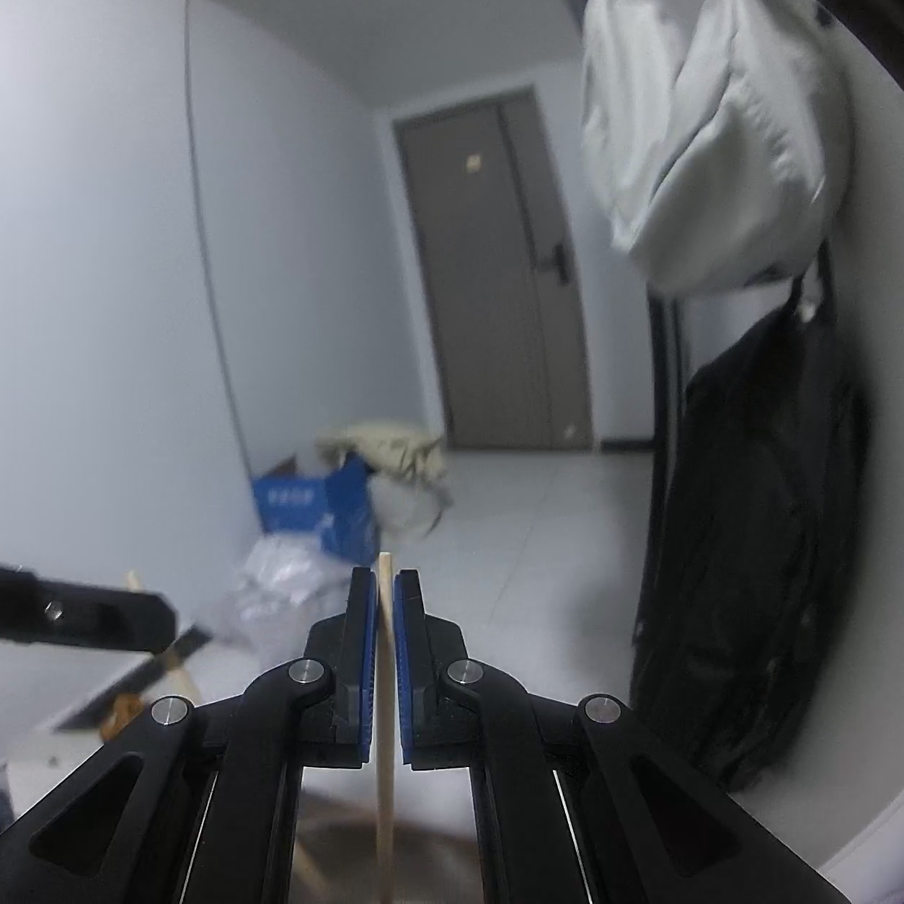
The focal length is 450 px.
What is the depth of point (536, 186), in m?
1.86
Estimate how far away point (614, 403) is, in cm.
208.3
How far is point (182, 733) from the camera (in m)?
0.06
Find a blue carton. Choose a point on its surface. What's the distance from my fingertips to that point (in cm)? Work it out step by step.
Where the fingertips would meet: pixel (390, 588), depth: about 12.9 cm
Blue carton: pixel (332, 508), depth: about 129.6 cm
Ahead = object depth - fingertip depth = 129.6 - 12.9 = 116.7 cm
Right of the fingertips: about -15.9 cm
Down from the fingertips: about 8.7 cm
Total distance = sqrt(ahead^2 + right^2 + down^2) = sqrt(116.7^2 + (-15.9)^2 + 8.7^2) = 118.1 cm
